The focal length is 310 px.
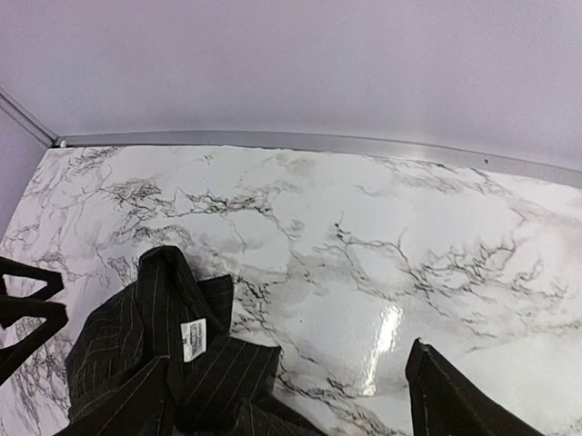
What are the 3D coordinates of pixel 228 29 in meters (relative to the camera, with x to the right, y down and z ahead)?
(-0.044, -0.150, 0.219)

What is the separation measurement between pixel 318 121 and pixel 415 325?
204mm

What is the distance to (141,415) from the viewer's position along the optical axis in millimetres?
69

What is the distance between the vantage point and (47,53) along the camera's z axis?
0.295 meters

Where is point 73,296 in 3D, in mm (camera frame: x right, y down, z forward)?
(-257, 99, 315)

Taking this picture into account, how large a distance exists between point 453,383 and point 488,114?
0.730ft

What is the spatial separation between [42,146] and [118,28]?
526mm

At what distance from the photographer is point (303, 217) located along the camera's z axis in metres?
0.265

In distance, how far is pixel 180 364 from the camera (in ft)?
0.658

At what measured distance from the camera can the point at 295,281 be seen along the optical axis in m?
0.241

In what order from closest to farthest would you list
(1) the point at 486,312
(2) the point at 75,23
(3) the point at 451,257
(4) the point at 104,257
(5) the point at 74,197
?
1. (1) the point at 486,312
2. (3) the point at 451,257
3. (2) the point at 75,23
4. (4) the point at 104,257
5. (5) the point at 74,197

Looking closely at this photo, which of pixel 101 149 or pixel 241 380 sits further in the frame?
pixel 101 149

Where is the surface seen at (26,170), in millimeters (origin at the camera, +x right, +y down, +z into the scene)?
(-591, -105, 547)

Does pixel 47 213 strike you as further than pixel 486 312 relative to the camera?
Yes

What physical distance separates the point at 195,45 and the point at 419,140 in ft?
0.729

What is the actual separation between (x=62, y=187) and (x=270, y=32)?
435mm

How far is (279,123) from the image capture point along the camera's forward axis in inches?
12.48

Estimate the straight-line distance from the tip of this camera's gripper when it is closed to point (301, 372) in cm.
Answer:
12.9

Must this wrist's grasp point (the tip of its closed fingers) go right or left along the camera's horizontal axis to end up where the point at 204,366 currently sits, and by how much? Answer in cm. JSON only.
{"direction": "left", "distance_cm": 5.6}

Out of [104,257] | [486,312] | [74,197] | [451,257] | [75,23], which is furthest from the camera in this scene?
[74,197]

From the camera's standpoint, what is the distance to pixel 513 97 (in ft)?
0.590

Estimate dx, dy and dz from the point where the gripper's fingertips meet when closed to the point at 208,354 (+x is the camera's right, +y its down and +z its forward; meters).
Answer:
(-0.054, 0.046, 0.108)

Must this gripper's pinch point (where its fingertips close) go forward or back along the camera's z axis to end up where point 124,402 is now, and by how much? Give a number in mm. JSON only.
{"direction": "back", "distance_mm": 31}

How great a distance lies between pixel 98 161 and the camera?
42.4cm

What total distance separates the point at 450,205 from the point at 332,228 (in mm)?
99

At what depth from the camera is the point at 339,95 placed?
25.4 cm

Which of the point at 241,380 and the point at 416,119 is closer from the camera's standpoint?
the point at 241,380
